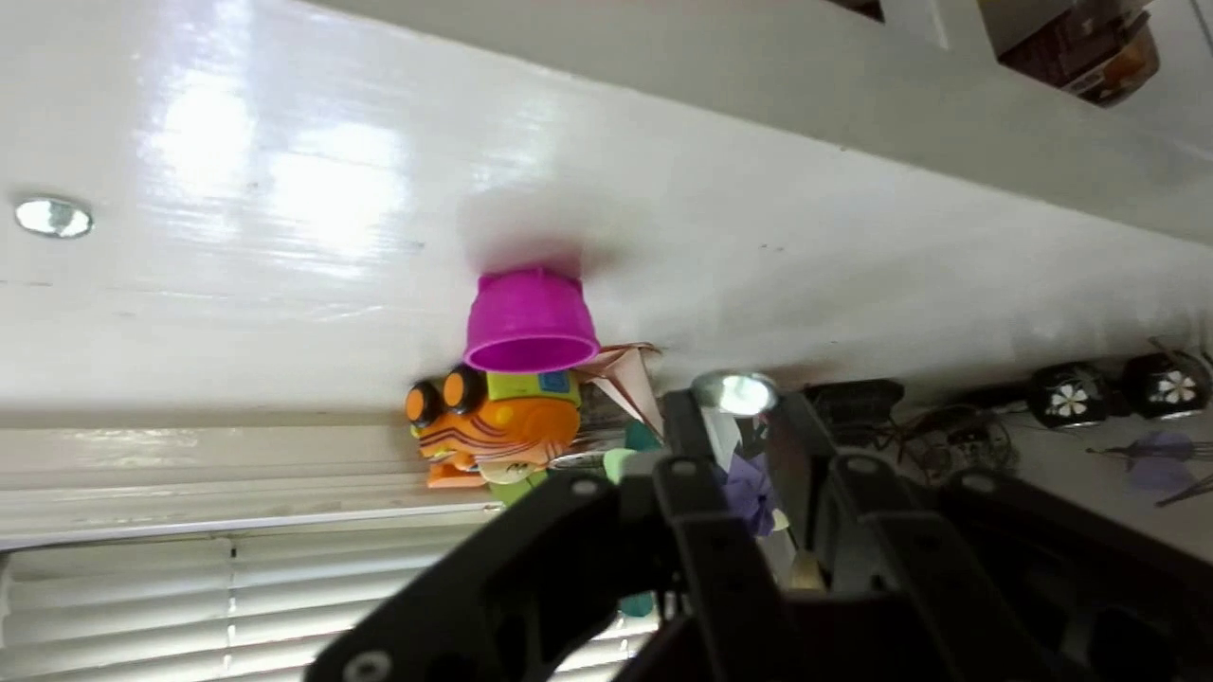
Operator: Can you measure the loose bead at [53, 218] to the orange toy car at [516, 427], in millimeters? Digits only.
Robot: 251
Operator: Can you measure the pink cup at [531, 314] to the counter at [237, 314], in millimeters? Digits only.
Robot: 137
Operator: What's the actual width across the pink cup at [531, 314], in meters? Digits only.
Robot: 0.051
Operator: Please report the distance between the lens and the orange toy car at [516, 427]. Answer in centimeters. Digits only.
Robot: 41.9
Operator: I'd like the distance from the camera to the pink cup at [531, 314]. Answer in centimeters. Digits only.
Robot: 28.0
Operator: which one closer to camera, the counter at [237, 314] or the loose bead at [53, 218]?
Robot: loose bead
